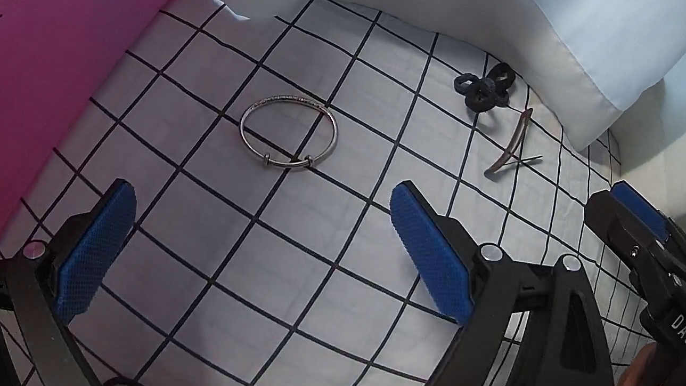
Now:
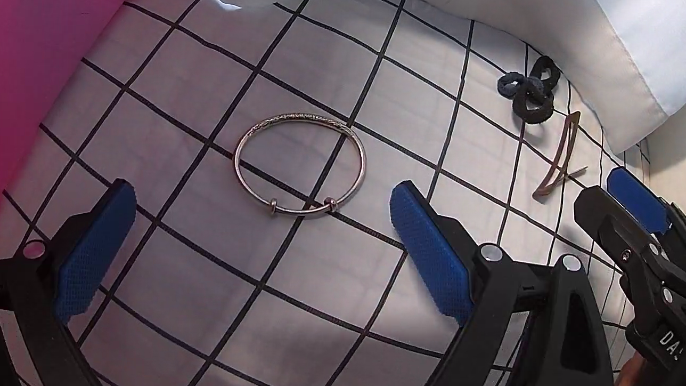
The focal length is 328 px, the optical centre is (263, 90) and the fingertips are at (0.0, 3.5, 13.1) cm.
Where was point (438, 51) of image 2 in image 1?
[403, 56]
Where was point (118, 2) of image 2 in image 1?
[155, 9]
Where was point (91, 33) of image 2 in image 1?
[134, 31]
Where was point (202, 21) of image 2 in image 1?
[219, 27]
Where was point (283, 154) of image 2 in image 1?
[276, 124]
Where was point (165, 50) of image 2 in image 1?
[192, 47]
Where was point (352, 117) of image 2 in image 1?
[329, 101]
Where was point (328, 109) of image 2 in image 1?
[311, 94]
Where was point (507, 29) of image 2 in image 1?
[469, 40]
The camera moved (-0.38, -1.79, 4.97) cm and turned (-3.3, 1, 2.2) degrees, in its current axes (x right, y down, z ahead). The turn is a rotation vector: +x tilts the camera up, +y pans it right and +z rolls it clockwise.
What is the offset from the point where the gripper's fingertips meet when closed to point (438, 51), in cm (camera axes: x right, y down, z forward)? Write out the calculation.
Match in image 1: (403, 56)
Lens distortion: too large to triangulate
Estimated depth ≈ 15.7 cm
Right of the camera ≈ 9.3 cm
Down from the camera ≈ -2.1 cm
From the fingertips = (right, down, depth) − fingertips = (9.3, -2.1, 15.7) − (0.0, 3.5, 13.1) = (9.3, -5.6, 2.6) cm
Between the fingers? no
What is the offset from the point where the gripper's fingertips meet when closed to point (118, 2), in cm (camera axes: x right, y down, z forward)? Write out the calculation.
Match in image 1: (155, 9)
Lens distortion: too large to triangulate
Estimated depth ≈ 15.1 cm
Right of the camera ≈ -7.4 cm
Down from the camera ≈ -4.5 cm
From the fingertips = (right, down, depth) − fingertips = (-7.4, -4.5, 15.1) − (0.0, 3.5, 13.1) = (-7.4, -8.0, 2.0) cm
Between the fingers? no
